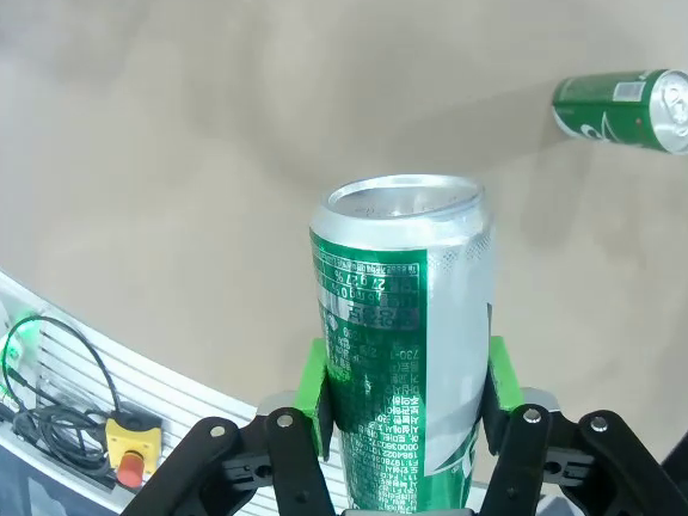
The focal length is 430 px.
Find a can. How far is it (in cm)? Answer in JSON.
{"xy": [401, 243], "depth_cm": 9.6}
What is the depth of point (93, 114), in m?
0.297
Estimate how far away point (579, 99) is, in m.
0.279
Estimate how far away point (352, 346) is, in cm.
10.8
